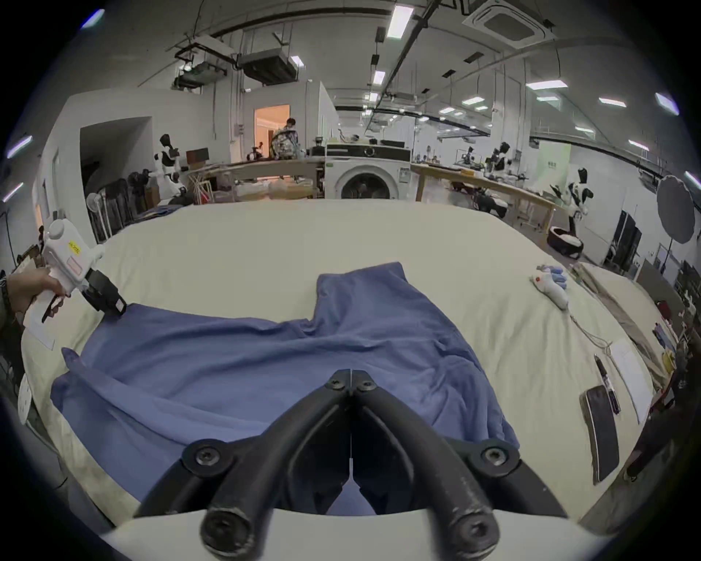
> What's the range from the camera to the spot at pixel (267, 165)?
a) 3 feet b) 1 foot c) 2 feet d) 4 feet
d) 4 feet
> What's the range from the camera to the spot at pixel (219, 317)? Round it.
1 foot
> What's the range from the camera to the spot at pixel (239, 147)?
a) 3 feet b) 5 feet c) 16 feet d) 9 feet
c) 16 feet
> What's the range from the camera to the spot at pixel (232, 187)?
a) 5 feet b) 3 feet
a) 5 feet
